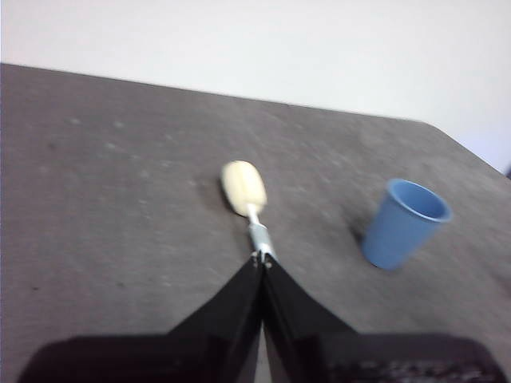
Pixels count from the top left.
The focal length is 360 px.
Forward distance along the gripper's axis, fingertips to the cup in meters?
=> Approximately 0.286 metres.
Is the cup on the left or right of the gripper as seen in the photo?
=> Right.
